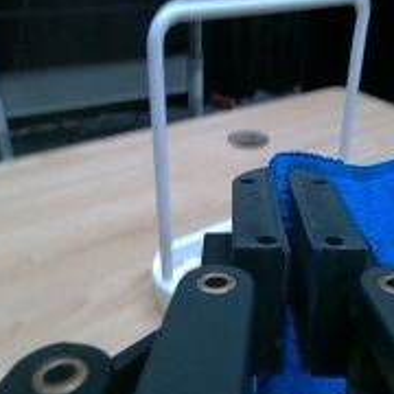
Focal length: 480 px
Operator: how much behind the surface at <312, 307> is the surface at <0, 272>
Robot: Approximately 27.9 cm
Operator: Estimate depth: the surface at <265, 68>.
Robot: Approximately 258.0 cm
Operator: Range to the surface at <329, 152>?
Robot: Approximately 53.3 cm
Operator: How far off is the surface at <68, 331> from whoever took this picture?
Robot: Approximately 30.8 cm
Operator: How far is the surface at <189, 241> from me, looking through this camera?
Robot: Approximately 34.9 cm
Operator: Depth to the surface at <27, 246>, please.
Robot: Approximately 38.5 cm
